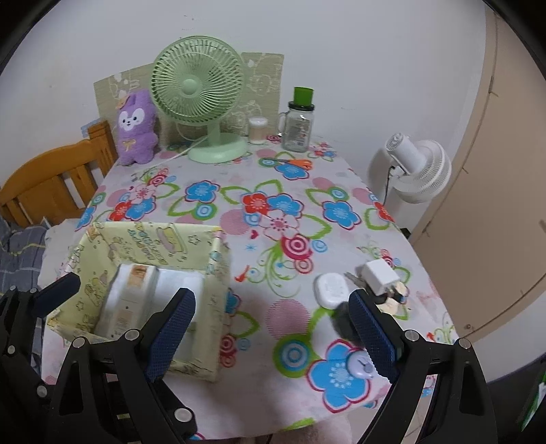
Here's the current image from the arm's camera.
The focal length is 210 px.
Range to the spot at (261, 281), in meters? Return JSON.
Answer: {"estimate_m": 0.292}
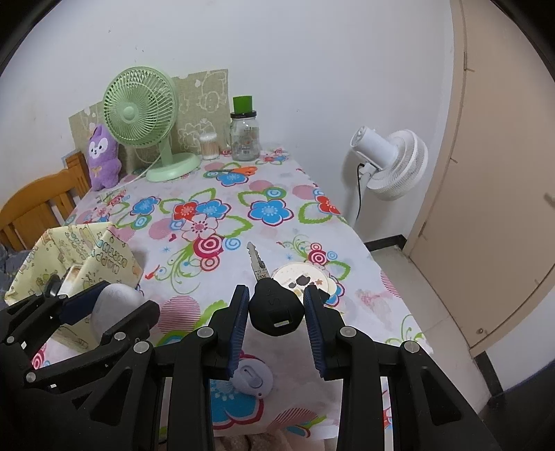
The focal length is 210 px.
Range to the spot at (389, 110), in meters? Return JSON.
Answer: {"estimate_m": 0.681}
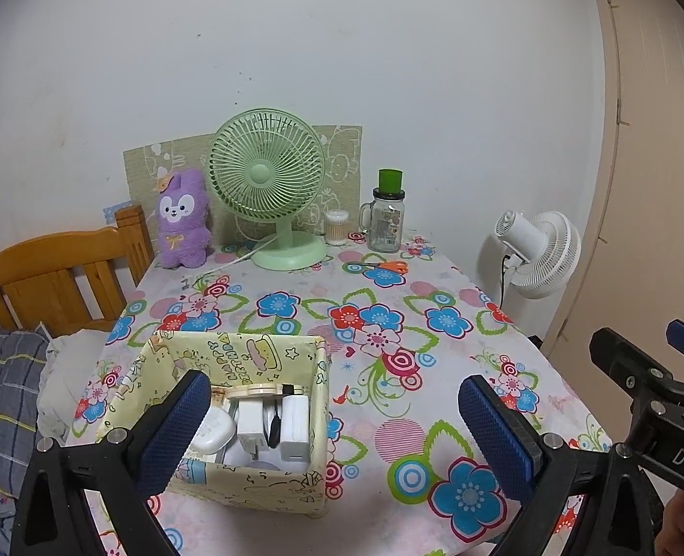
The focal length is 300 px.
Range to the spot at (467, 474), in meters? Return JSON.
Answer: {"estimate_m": 0.244}
